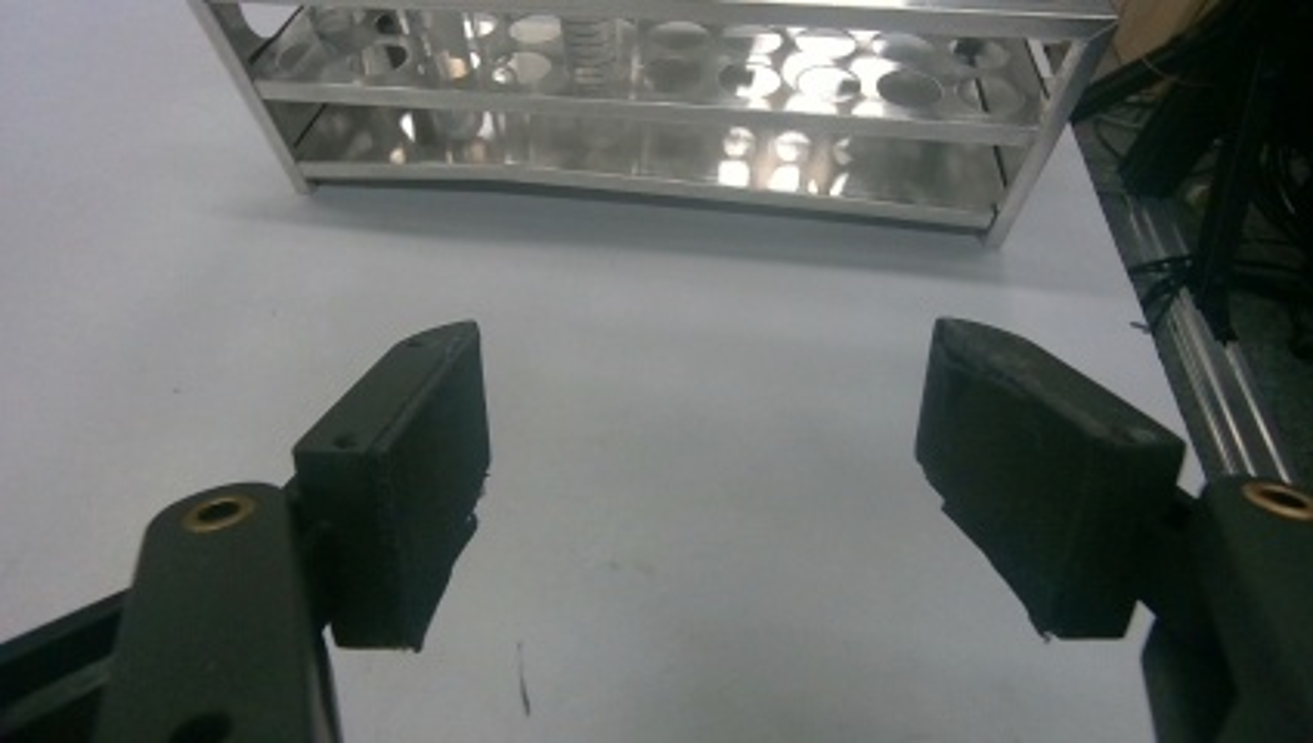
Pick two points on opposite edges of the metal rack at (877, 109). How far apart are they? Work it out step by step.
Actual size ≈ 24.1 cm
Edge pixels: (261, 122), (1063, 122)
Apparent size = 1063 - 261 = 802 px
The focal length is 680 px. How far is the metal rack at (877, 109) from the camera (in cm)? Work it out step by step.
Distance = focal length * actual size / apparent size = 680 * 24.1 / 802 = 20.4 cm
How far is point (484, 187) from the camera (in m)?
0.238
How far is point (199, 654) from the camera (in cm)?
5.1
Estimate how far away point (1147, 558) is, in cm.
7.0
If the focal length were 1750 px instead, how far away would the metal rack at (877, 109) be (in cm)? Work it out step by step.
Distance = focal length * actual size / apparent size = 1750 * 24.1 / 802 = 52.6 cm
